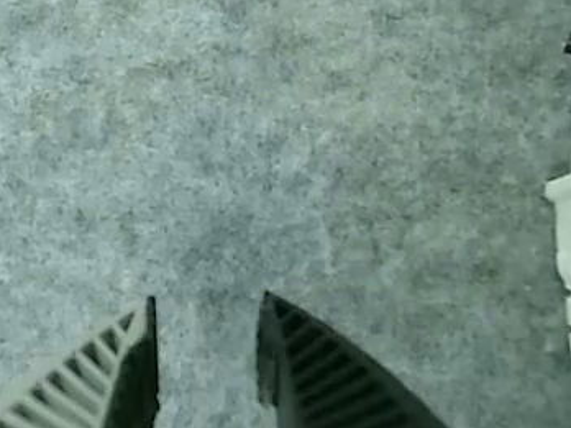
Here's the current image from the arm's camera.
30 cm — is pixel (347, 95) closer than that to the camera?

Yes.

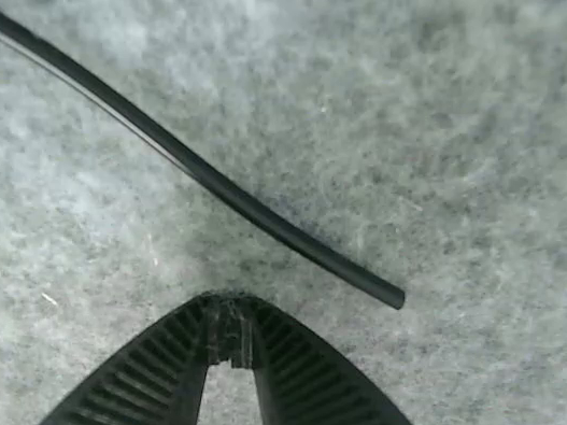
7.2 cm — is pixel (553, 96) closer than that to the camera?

No.

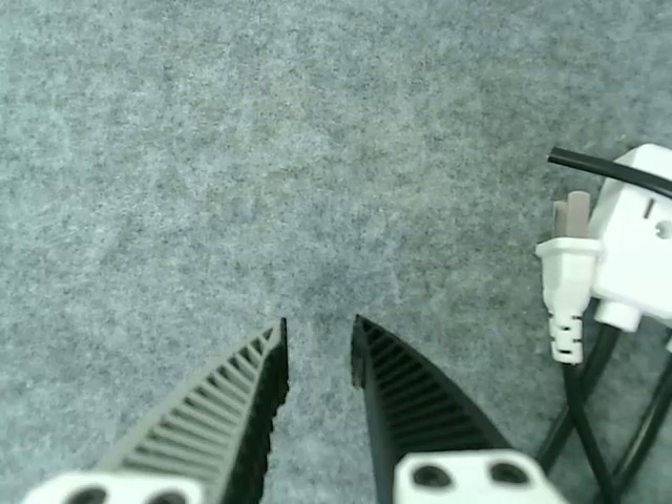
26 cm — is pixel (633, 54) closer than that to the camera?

Yes.

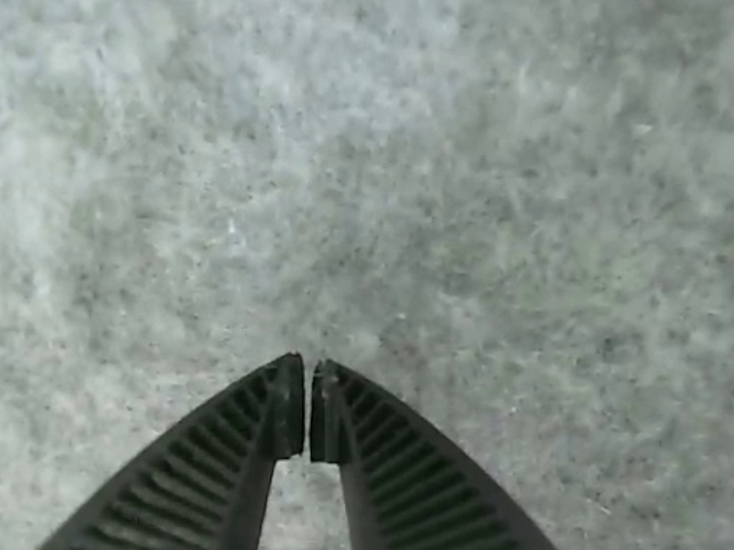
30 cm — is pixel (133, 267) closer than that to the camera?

Yes.

